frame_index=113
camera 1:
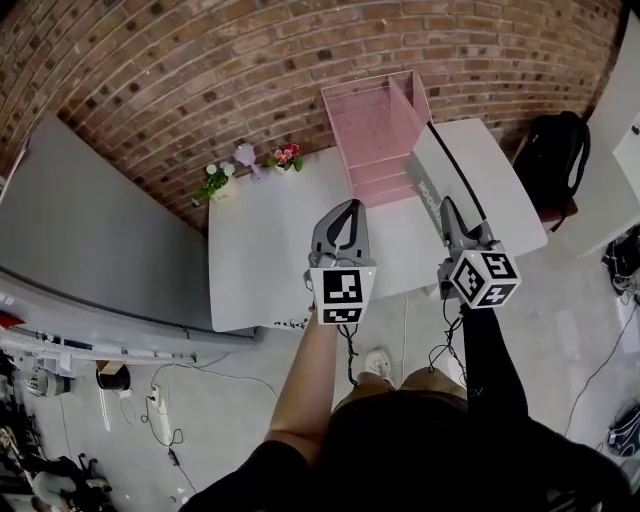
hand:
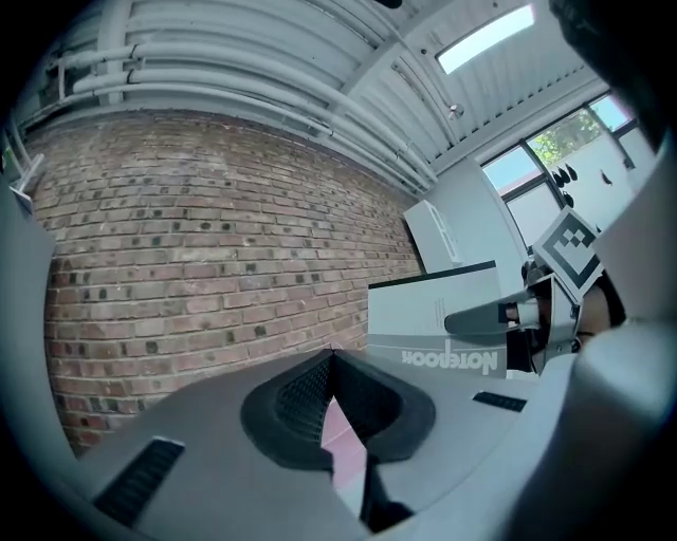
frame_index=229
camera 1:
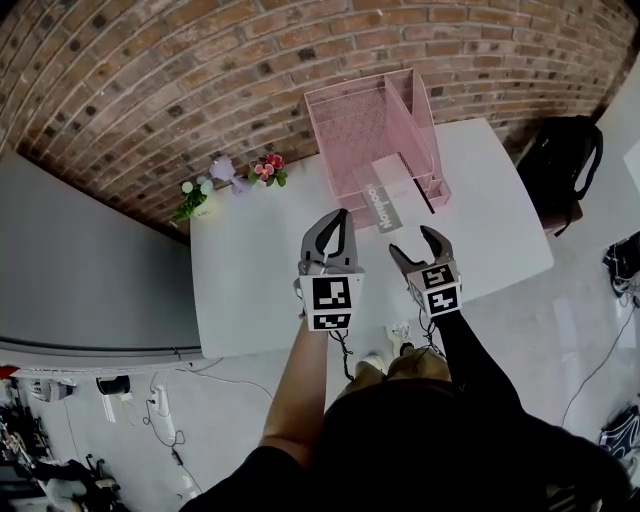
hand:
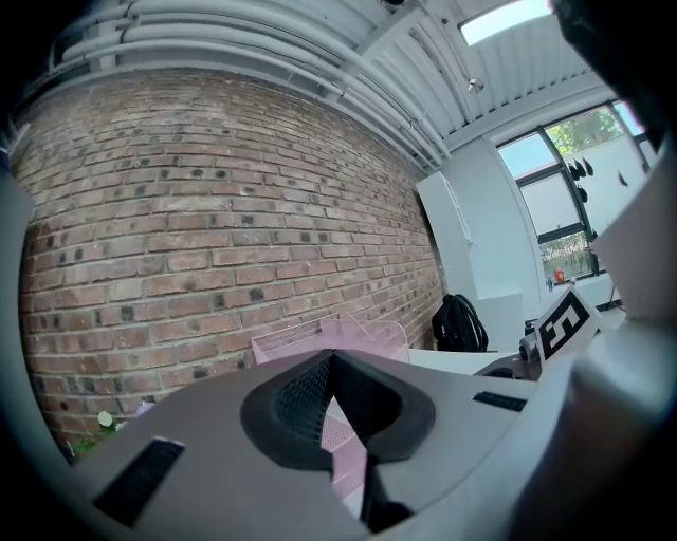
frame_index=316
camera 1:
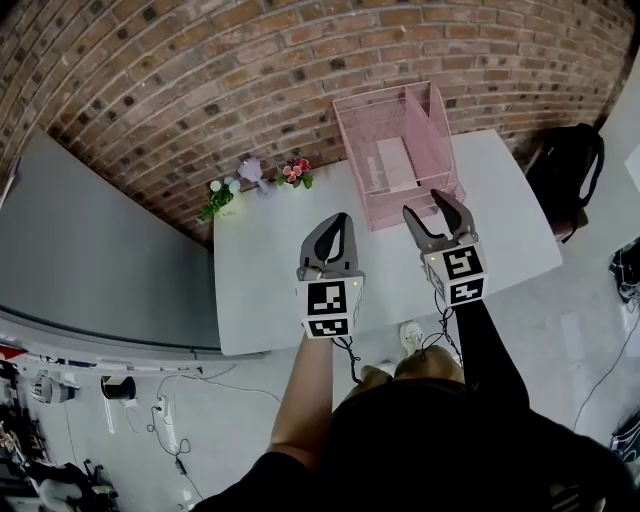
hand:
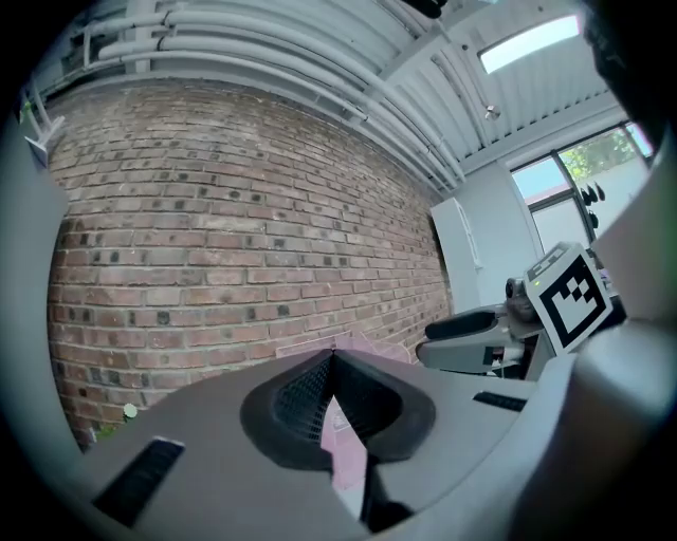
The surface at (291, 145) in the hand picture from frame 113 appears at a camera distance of 96.0 cm.
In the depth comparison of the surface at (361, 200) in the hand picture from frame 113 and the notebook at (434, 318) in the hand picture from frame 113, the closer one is the notebook at (434, 318) in the hand picture from frame 113.
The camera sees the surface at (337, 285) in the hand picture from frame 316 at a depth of 65.0 cm.
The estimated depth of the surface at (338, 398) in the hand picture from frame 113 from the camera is 9.3 cm.
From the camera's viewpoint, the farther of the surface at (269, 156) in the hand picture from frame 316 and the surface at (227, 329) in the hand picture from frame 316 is the surface at (269, 156) in the hand picture from frame 316.
